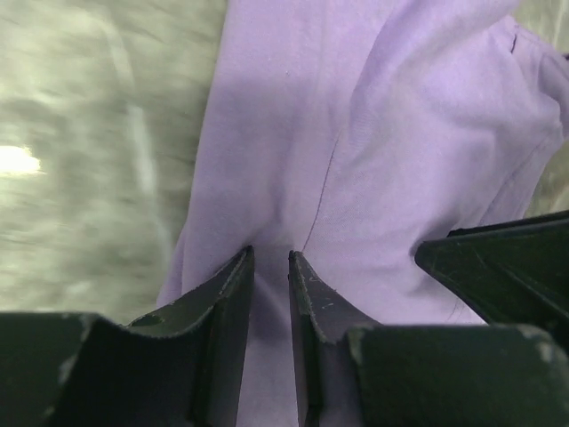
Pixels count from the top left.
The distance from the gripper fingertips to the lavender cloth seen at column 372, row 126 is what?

79 mm.

